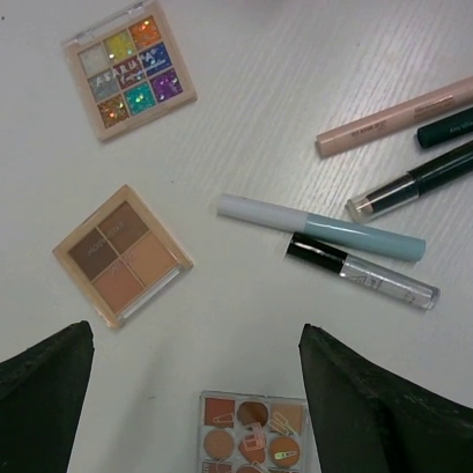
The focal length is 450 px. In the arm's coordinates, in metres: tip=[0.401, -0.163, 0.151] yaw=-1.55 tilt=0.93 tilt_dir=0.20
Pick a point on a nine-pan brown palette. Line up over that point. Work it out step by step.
Nine-pan brown palette: pixel (252, 448)
Where the gripper would land: (255, 316)
Gap right in the image: about -0.003 m
Gap up in the image: about -0.082 m
Image right, in the arm's axes = (cos(yaw), sin(yaw)) = (cos(-1.55), sin(-1.55)) = (0.021, -1.000)
Image up, in the arm's axes = (-sin(yaw), cos(yaw)) = (1.000, 0.021)
Move = gap right * image right + gap up * image up = -0.003 * (0.021, -1.000) + (-0.082) * (1.000, 0.021) = (-0.082, 0.001) m
Goal = tip + move = (0.401, -0.163) + (-0.082, 0.001) = (0.319, -0.162) m
Distance to move = sqrt((-0.082)^2 + 0.001^2) = 0.082 m
Already lined up (within 0.02 m)? 0.082 >= 0.02, so no
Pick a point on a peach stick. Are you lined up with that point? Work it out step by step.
Peach stick: pixel (431, 102)
Where the gripper would land: (255, 316)
Gap right in the image: about 0.105 m
Gap up in the image: about 0.122 m
Image right, in the arm's axes = (cos(yaw), sin(yaw)) = (cos(-1.55), sin(-1.55)) = (0.021, -1.000)
Image up, in the arm's axes = (-sin(yaw), cos(yaw)) = (1.000, 0.021)
Move = gap right * image right + gap up * image up = 0.105 * (0.021, -1.000) + 0.122 * (1.000, 0.021) = (0.124, -0.102) m
Goal = tip + move = (0.401, -0.163) + (0.124, -0.102) = (0.525, -0.265) m
Distance to move = sqrt(0.124^2 + (-0.102)^2) = 0.161 m
Lined up (within 0.02 m)? 0.161 >= 0.02, so no
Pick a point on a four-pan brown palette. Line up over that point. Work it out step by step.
Four-pan brown palette: pixel (122, 256)
Where the gripper would land: (255, 316)
Gap right in the image: about -0.085 m
Gap up in the image: about 0.039 m
Image right, in the arm's axes = (cos(yaw), sin(yaw)) = (cos(-1.55), sin(-1.55)) = (0.021, -1.000)
Image up, in the arm's axes = (-sin(yaw), cos(yaw)) = (1.000, 0.021)
Move = gap right * image right + gap up * image up = -0.085 * (0.021, -1.000) + 0.039 * (1.000, 0.021) = (0.037, 0.086) m
Goal = tip + move = (0.401, -0.163) + (0.037, 0.086) = (0.438, -0.077) m
Distance to move = sqrt(0.037^2 + 0.086^2) = 0.094 m
Already lined up (within 0.02 m)? 0.094 >= 0.02, so no
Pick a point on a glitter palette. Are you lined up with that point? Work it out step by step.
Glitter palette: pixel (130, 69)
Where the gripper would land: (255, 316)
Gap right in the image: about -0.078 m
Gap up in the image: about 0.160 m
Image right, in the arm's axes = (cos(yaw), sin(yaw)) = (cos(-1.55), sin(-1.55)) = (0.021, -1.000)
Image up, in the arm's axes = (-sin(yaw), cos(yaw)) = (1.000, 0.021)
Move = gap right * image right + gap up * image up = -0.078 * (0.021, -1.000) + 0.160 * (1.000, 0.021) = (0.158, 0.081) m
Goal = tip + move = (0.401, -0.163) + (0.158, 0.081) = (0.559, -0.082) m
Distance to move = sqrt(0.158^2 + 0.081^2) = 0.178 m
Lined up (within 0.02 m)? 0.178 >= 0.02, so no
